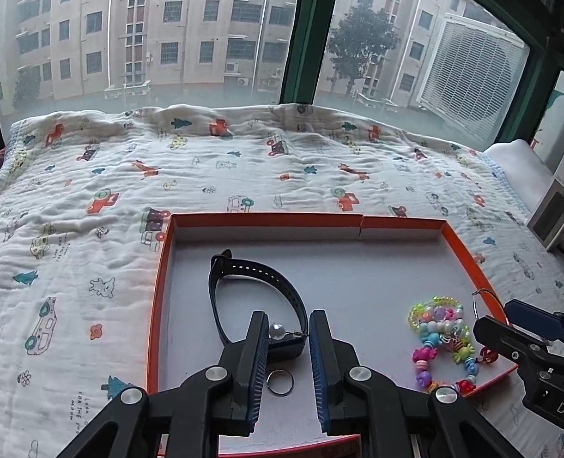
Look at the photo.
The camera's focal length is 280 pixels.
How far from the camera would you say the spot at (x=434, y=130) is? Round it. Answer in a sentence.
The estimated depth of the spot at (x=434, y=130) from the camera is 56 cm.
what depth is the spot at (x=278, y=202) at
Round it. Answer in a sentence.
The spot at (x=278, y=202) is at a depth of 32 cm.
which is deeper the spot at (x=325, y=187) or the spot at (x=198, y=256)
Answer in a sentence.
Seen from the camera, of the spot at (x=325, y=187) and the spot at (x=198, y=256) the further one is the spot at (x=325, y=187).
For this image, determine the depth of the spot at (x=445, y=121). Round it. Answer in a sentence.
From the viewpoint of this photo, the spot at (x=445, y=121) is 55 cm away.
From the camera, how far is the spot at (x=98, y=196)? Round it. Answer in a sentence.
Relative to the camera, the spot at (x=98, y=196) sits at a depth of 28 cm.
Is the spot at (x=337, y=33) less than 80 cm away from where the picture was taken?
Yes.
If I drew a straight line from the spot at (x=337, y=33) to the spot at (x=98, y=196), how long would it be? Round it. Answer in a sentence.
Taking depth into account, the spot at (x=337, y=33) and the spot at (x=98, y=196) are 44 cm apart.
